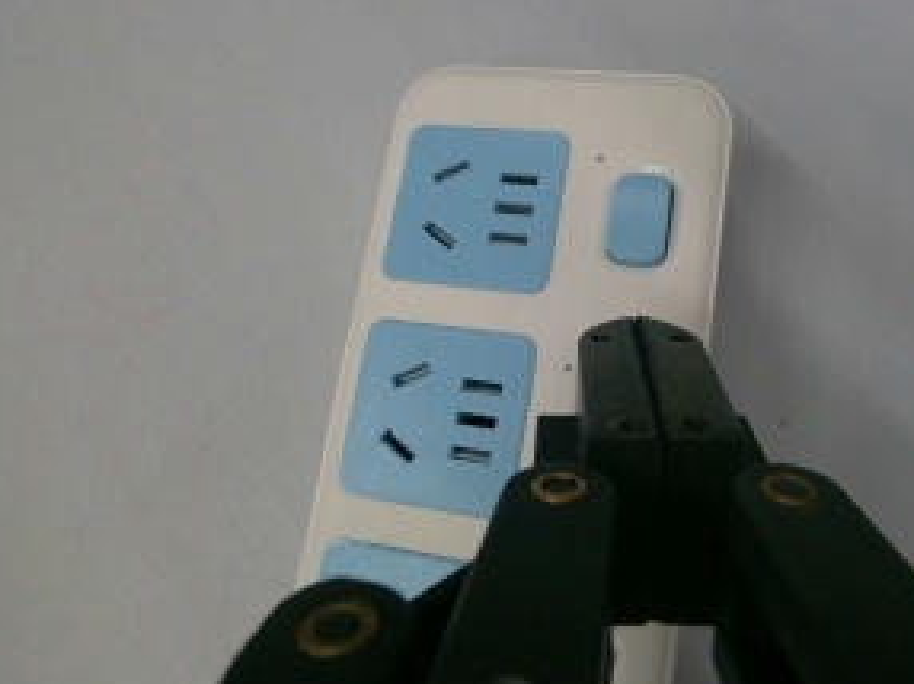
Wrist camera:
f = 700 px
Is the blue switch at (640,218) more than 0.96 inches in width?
no
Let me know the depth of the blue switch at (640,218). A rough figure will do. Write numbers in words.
five inches
